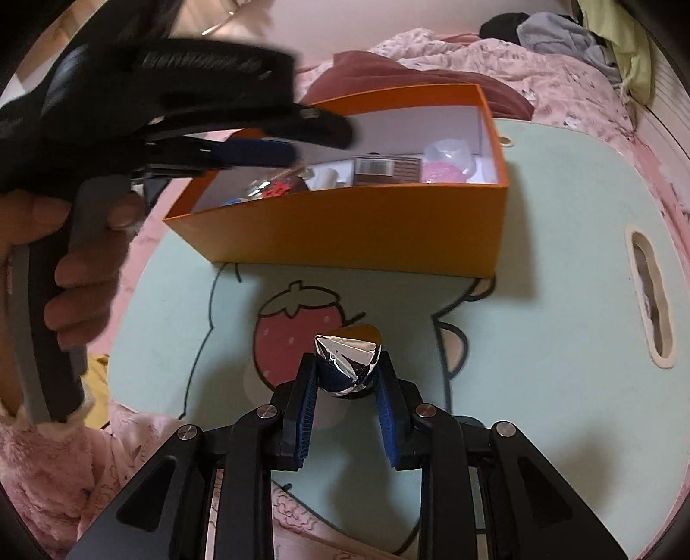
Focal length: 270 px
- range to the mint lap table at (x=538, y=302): 4.9 inches
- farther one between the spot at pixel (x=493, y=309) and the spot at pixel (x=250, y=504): the spot at pixel (x=493, y=309)
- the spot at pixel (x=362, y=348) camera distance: 4.4 inches
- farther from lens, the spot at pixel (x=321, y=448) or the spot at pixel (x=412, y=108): the spot at pixel (x=412, y=108)
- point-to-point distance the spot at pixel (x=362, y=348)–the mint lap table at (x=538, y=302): 4.2 inches
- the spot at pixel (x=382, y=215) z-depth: 4.7 inches
